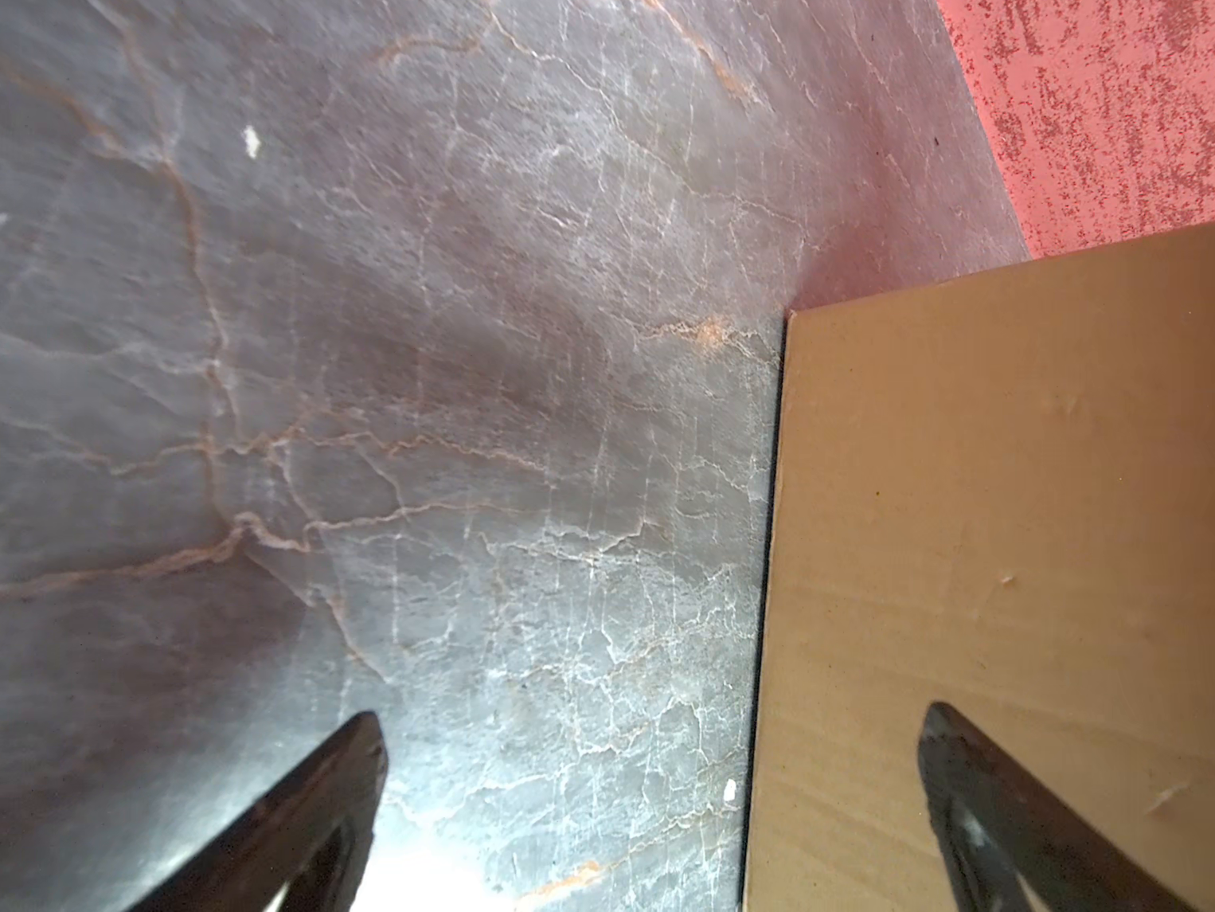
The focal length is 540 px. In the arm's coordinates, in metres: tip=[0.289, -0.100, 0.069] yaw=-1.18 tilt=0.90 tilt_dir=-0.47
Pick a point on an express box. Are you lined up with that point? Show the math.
Express box: at (1093, 536)
Where the gripper would land if it went straight down: (481, 657)
Gap right in the image ≈ 0.122 m
Gap up in the image ≈ 0.026 m
Image right, in the arm's axes = (cos(yaw), sin(yaw)) = (cos(-1.18), sin(-1.18)) = (0.381, -0.925)
Image up, in the arm's axes = (-sin(yaw), cos(yaw)) = (0.925, 0.381)
Move = gap right × image right + gap up × image up = 0.122 × (0.381, -0.925) + 0.026 × (0.925, 0.381) = (0.071, -0.103) m
Target = tip + move = (0.289, -0.100) + (0.071, -0.103) = (0.360, -0.203) m
Distance to move = √(0.071² + (-0.103)²) = 0.125 m
Lined up (within 0.02 m)? 0.125 ≥ 0.02, so no
